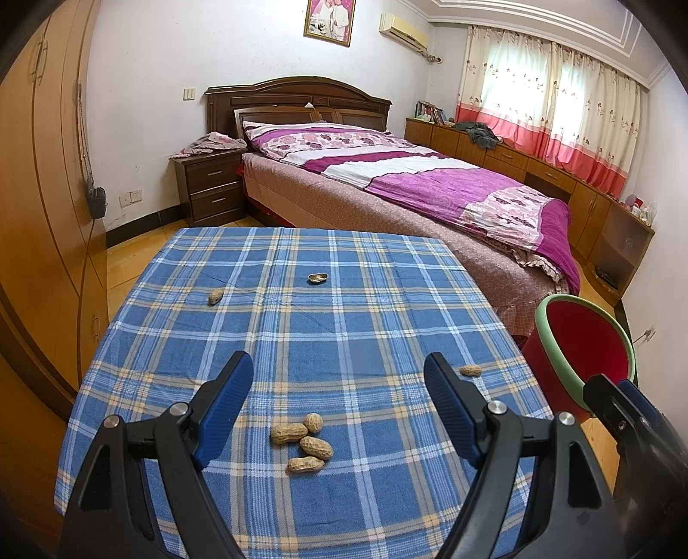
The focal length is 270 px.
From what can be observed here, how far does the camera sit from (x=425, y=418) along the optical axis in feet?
0.756

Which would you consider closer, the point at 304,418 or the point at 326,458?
the point at 326,458

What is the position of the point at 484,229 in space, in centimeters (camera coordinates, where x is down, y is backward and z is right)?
(-18.5, -78.0, 48.0)

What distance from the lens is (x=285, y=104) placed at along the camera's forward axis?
1.810 metres

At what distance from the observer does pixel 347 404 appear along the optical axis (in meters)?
0.238

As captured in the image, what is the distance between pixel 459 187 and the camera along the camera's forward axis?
3.898ft

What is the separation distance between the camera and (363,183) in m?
1.098

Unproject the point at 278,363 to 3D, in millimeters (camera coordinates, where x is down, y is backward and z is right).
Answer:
(84, -267, -66)

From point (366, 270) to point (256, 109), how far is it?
75.68 inches

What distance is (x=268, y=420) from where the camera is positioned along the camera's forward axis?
0.214 meters

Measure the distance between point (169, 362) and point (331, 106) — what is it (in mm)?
2601

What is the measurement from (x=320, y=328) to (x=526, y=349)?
359 millimetres

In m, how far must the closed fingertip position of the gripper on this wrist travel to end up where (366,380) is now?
0.150

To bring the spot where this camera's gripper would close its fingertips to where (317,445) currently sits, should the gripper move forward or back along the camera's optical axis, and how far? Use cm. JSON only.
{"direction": "forward", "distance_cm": 6.2}

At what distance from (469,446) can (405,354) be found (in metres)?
0.237

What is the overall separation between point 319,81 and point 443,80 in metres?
2.088

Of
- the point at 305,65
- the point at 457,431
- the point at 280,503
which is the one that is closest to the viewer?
the point at 457,431

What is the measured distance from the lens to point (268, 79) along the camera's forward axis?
1.610 m

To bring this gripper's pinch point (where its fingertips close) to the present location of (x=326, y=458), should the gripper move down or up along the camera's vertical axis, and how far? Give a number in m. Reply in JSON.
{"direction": "down", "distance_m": 0.111}

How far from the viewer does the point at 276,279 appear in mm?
380

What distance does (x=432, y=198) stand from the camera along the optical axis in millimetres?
923

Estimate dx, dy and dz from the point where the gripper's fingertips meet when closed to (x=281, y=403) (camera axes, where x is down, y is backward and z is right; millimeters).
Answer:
(79, -101, -56)

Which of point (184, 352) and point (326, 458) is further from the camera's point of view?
point (184, 352)

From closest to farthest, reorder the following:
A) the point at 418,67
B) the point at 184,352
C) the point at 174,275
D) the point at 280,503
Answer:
the point at 280,503 → the point at 184,352 → the point at 174,275 → the point at 418,67

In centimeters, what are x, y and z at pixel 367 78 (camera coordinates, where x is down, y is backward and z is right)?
(-224.7, -223.2, 28.4)

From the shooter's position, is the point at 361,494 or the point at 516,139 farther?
the point at 516,139
